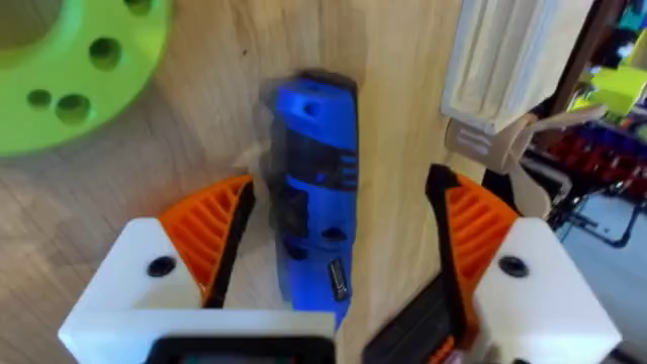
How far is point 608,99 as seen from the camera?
116.5cm

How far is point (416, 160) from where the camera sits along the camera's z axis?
328mm

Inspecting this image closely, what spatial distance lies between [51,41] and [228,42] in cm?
6.9

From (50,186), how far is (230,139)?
0.075m

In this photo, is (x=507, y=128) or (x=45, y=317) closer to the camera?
(x=45, y=317)

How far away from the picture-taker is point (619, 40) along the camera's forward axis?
41.99 inches

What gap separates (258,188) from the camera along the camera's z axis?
0.686 feet

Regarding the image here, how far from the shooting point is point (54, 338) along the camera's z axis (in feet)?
0.536

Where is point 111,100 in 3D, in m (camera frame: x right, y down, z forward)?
(-0.070, -0.025, 0.119)

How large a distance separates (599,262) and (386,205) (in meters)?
3.238

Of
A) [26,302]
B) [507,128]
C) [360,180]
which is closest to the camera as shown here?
[26,302]

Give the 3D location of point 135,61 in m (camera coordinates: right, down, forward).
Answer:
(-0.062, -0.037, 0.119)

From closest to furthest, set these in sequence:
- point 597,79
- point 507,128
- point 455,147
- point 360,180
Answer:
1. point 360,180
2. point 507,128
3. point 455,147
4. point 597,79

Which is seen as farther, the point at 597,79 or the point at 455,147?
the point at 597,79

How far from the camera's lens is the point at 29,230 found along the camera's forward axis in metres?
0.138

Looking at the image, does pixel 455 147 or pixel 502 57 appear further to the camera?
pixel 455 147

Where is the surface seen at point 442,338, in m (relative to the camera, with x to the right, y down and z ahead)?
(0.157, 0.221, 0.506)

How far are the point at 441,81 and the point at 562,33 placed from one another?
0.100 meters

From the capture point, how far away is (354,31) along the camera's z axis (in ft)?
0.683

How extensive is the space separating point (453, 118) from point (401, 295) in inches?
9.25

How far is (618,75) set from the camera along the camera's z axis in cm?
114.1

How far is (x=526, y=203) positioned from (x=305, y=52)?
25.5cm

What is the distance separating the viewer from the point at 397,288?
43.6 centimetres
